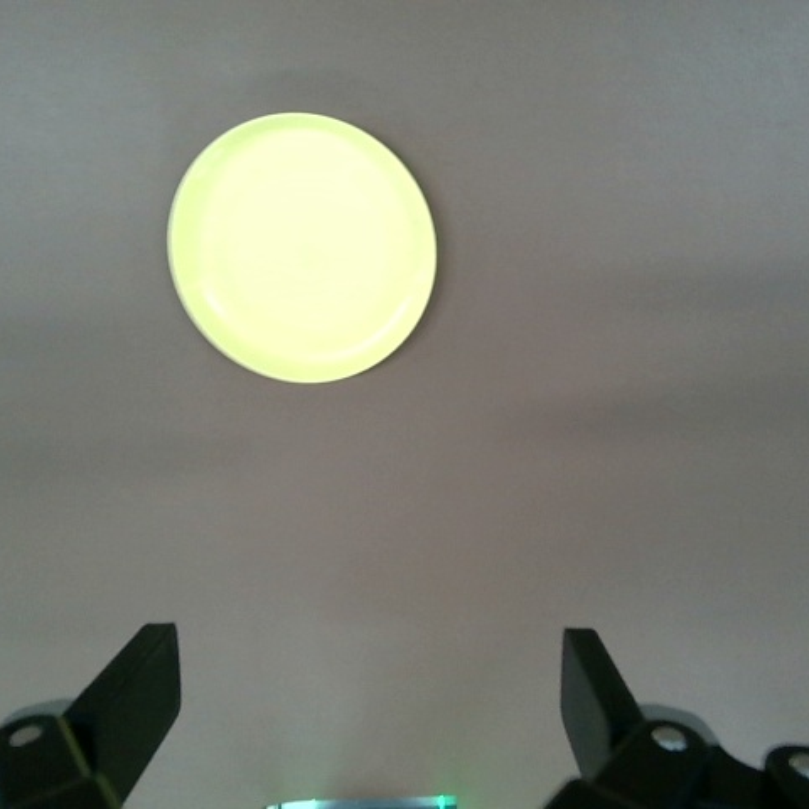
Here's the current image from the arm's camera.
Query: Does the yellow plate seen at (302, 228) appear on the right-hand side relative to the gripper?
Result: No
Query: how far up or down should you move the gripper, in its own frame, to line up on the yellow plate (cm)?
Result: Up 15 cm
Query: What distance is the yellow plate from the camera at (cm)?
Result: Approx. 46 cm
